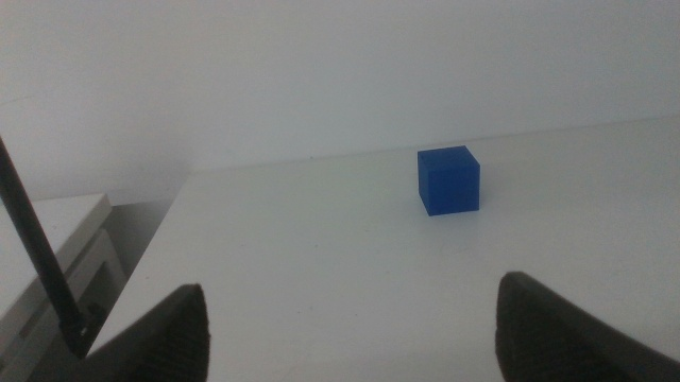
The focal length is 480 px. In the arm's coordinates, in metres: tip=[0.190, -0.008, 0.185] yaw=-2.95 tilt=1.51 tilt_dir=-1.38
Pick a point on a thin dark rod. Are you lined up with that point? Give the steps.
Thin dark rod: at (37, 249)
Going straight down, the gripper lands: below the image
Offset right in the image ≈ -0.300 m
Offset up in the image ≈ 0.293 m
Image right, in the arm's axes = (cos(yaw), sin(yaw)) = (cos(-2.95), sin(-2.95)) = (-0.982, -0.190)
Image up, in the arm's axes = (-sin(yaw), cos(yaw)) = (0.190, -0.982)
Move = offset right × image right + offset up × image up = -0.300 × (-0.982, -0.190) + 0.293 × (0.190, -0.982) = (0.350, -0.231) m
New position = tip + move = (0.190, -0.008) + (0.350, -0.231) = (0.540, -0.239) m
Distance to move = √(0.350² + (-0.231)²) = 0.419 m
Lined up (within 0.02 m)? 0.419 ≥ 0.02, so no
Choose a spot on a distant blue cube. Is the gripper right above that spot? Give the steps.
Distant blue cube: at (446, 180)
Going straight down, the gripper lands: below the image
Offset right in the image ≈ 0.089 m
Offset up in the image ≈ 0.328 m
Image right, in the arm's axes = (cos(yaw), sin(yaw)) = (cos(-2.95), sin(-2.95)) = (-0.982, -0.190)
Image up, in the arm's axes = (-sin(yaw), cos(yaw)) = (0.190, -0.982)
Move = offset right × image right + offset up × image up = 0.089 × (-0.982, -0.190) + 0.328 × (0.190, -0.982) = (-0.025, -0.339) m
New position = tip + move = (0.190, -0.008) + (-0.025, -0.339) = (0.165, -0.347) m
Distance to move = √((-0.025)² + (-0.339)²) = 0.340 m
Lined up (within 0.02 m)? 0.340 ≥ 0.02, so no
